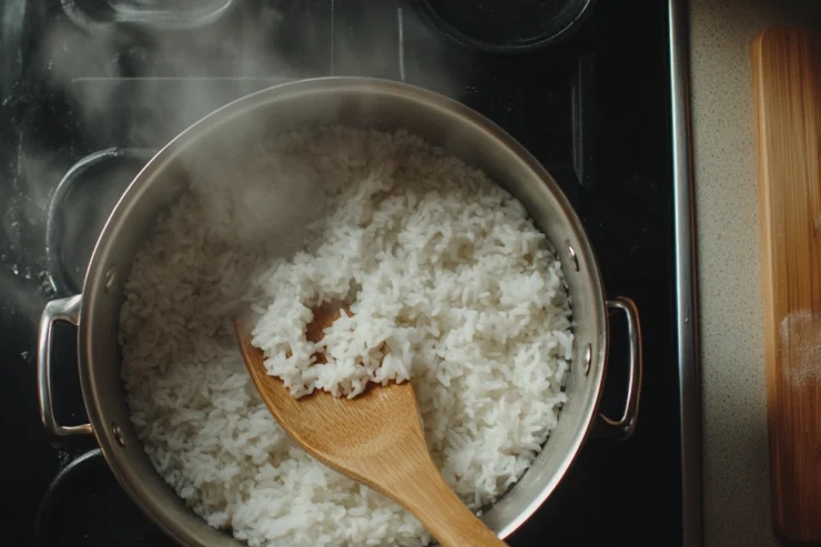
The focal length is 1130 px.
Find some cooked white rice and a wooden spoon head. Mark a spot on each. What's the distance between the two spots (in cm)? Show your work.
Cooked white rice: at (402, 325), depth ≈ 60.5 cm
Wooden spoon head: at (344, 424), depth ≈ 58.8 cm
Difference across the image ≈ 6.0 cm
Depth difference = 60.5 - 58.8 = 1.7 cm
Distance = sqrt(difference across the image^2 + depth difference^2) = sqrt(6.0^2 + 1.7^2) = 6.2 cm
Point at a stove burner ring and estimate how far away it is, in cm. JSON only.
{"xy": [112, 546], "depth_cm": 62.7}
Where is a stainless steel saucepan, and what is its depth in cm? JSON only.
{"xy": [274, 123], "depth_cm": 61.6}
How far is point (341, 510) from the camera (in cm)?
59.2
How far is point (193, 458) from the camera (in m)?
0.60
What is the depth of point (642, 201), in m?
0.65
